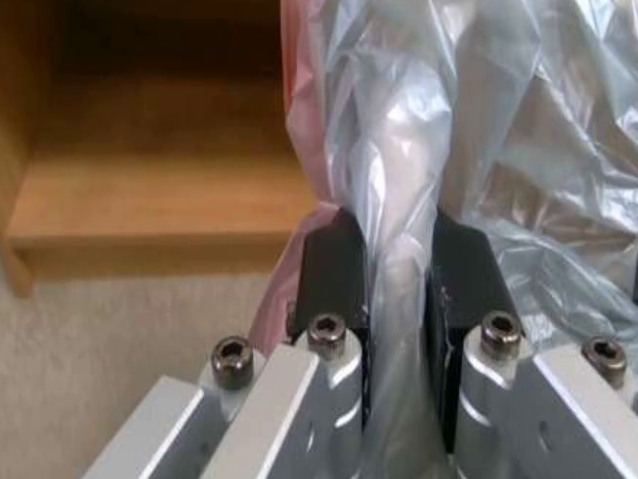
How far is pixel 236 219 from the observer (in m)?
0.480

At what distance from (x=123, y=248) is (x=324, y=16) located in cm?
40.7

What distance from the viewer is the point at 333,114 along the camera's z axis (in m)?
0.129

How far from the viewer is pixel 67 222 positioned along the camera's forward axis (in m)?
0.457

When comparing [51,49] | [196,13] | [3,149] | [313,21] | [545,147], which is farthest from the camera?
[196,13]

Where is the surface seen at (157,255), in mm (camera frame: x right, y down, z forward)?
(-166, 13, 493)

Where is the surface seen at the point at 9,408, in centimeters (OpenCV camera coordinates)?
(-27.7, 11.3, 43.8)

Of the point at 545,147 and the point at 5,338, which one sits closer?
the point at 545,147

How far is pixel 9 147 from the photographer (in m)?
0.447

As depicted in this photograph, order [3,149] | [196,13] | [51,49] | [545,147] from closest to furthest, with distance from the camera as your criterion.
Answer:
1. [545,147]
2. [3,149]
3. [51,49]
4. [196,13]

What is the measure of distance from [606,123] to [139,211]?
1.379 feet

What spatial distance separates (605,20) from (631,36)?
0.033ft

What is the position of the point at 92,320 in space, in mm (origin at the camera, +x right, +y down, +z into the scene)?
(-227, 61, 487)

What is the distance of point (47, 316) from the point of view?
48.3 cm

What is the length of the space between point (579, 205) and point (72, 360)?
0.456 meters

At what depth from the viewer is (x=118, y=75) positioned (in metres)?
0.570

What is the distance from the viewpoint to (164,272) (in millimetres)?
512

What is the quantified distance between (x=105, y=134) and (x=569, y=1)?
487mm

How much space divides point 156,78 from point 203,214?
0.583ft

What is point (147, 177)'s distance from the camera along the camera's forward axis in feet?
1.624

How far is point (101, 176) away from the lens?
0.488m

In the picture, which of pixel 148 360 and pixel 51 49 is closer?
pixel 148 360

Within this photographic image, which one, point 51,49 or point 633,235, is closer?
point 633,235
